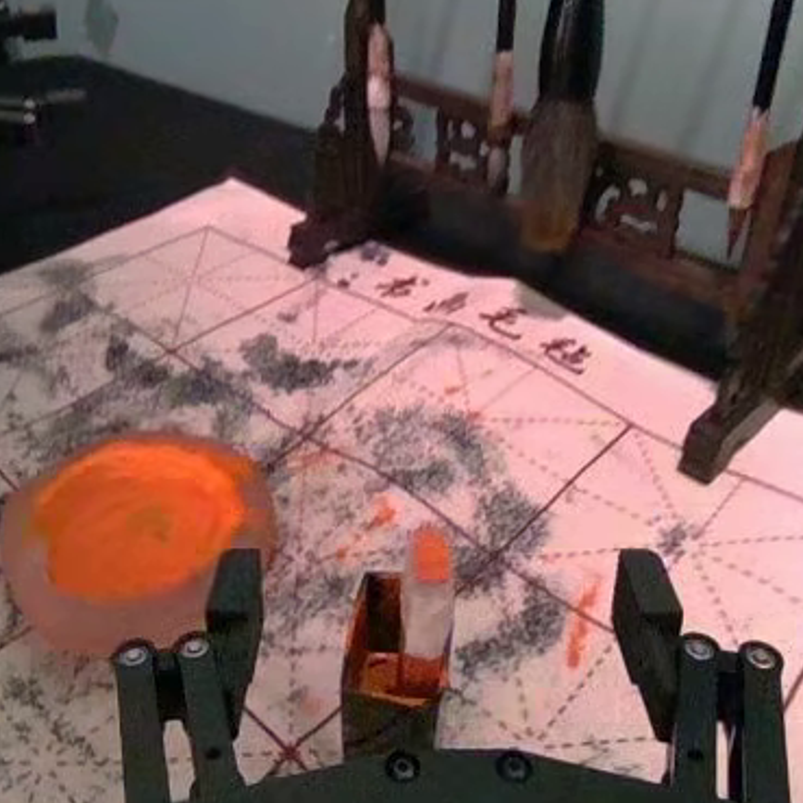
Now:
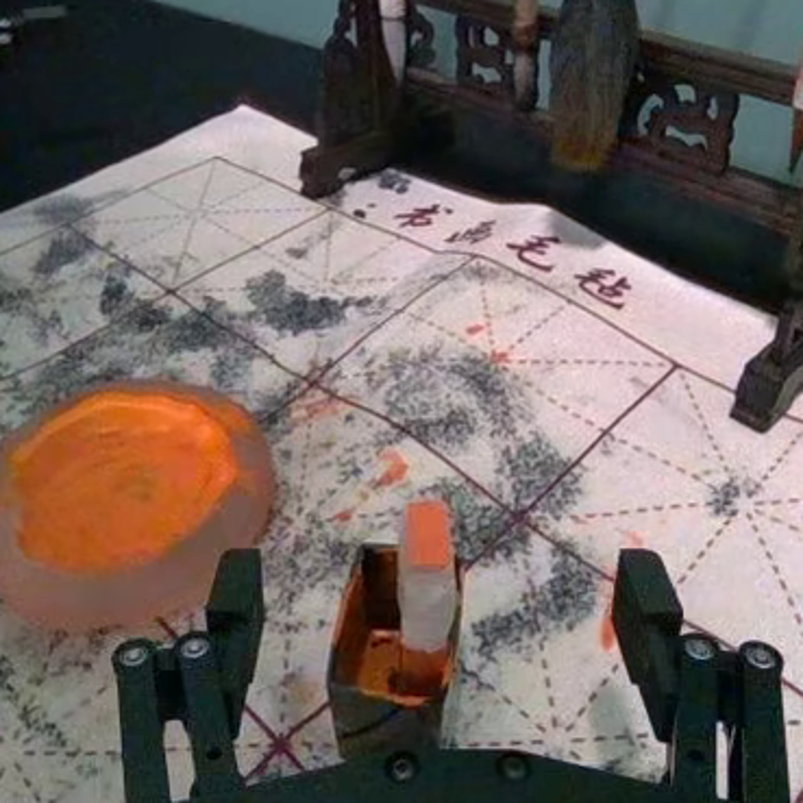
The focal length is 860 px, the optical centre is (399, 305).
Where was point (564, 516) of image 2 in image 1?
[534, 556]
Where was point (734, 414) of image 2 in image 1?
[680, 468]
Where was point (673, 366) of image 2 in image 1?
[628, 425]
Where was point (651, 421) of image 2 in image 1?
[609, 473]
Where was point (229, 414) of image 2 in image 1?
[232, 463]
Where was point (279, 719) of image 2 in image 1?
[288, 730]
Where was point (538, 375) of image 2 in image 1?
[509, 431]
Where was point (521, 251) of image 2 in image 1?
[492, 320]
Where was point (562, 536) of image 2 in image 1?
[532, 573]
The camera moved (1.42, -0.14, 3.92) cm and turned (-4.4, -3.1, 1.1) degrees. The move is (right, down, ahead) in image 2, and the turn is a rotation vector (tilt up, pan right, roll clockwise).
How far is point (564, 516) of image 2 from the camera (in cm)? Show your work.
Match in image 1: (534, 556)
Lens distortion: small
With the camera's turn undone = (534, 556) rotated by (4.4, 3.1, -1.1) degrees = (583, 485)
Disparity in y = 485 - 516 = -31 px
Pixels from centre = 485 - 305 = 180 px
Depth = (focal length × move down - pixels from centre × move ahead) / disparity = (860 × (-0.14) - 180 × 3.92) / (-31) = (-120.4 - 705.6) / (-31) = -826 / (-31) = 26.6 cm
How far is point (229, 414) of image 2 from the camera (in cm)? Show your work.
Match in image 1: (232, 463)
Lens distortion: small
With the camera's turn undone = (232, 463) rotated by (4.4, 3.1, -1.1) degrees = (284, 397)
Disparity in x = 284 - 229 = 55 px
Pixels from centre = 284 - 399 = -115 px
Depth = (focal length × move right - pixels from centre × move ahead) / disparity = (860 × 1.42 - (-115) × 3.92) / 55 = (1221.2 - (-450.8)) / 55 = 1672 / 55 = 30.4 cm
